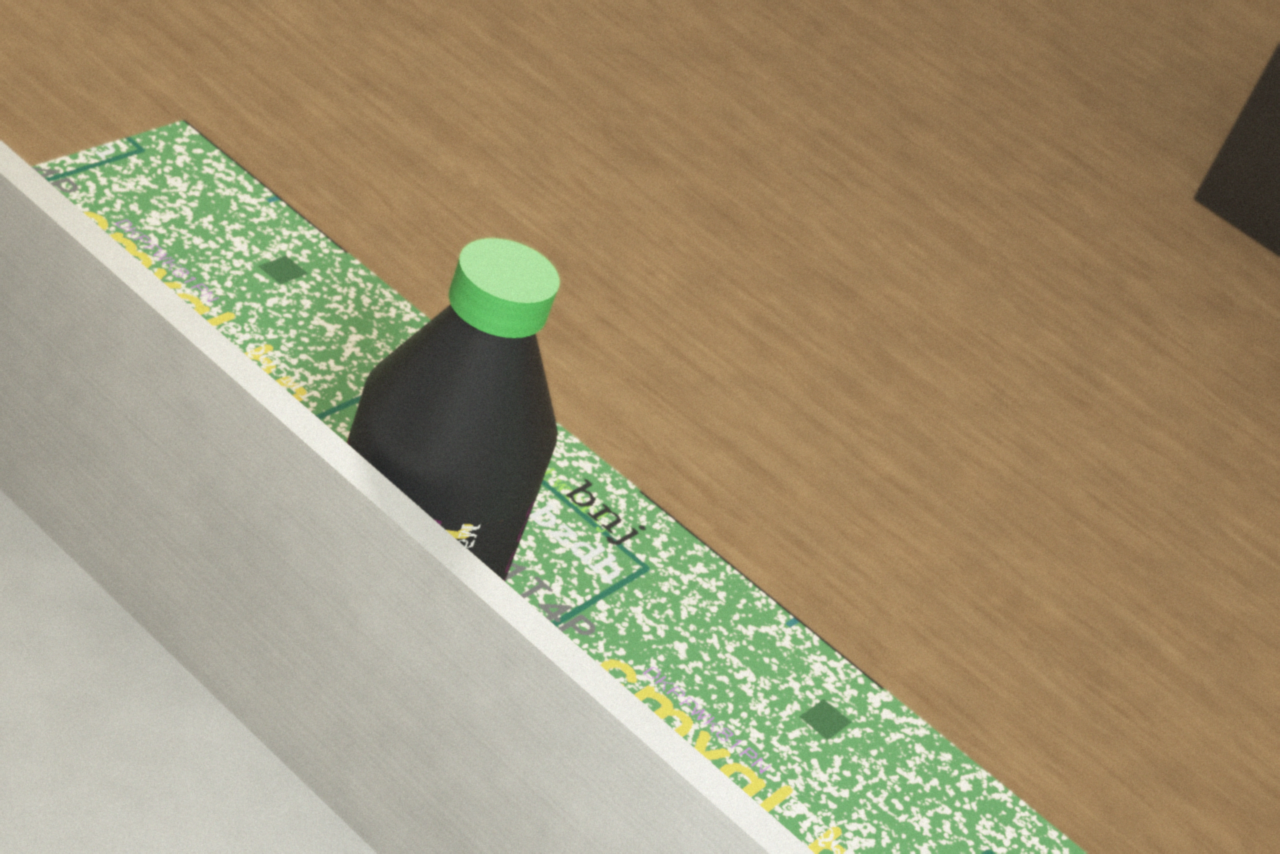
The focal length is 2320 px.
range to the surface at (478, 476):
0.68 m.
range to the surface at (1088, 278):
2.88 m.
range to the surface at (1223, 401):
2.76 m.
range to the surface at (9, 776):
0.71 m.
range to the surface at (1234, 303):
2.95 m.
range to the surface at (520, 575):
0.85 m.
depth to the surface at (1163, 47):
3.48 m.
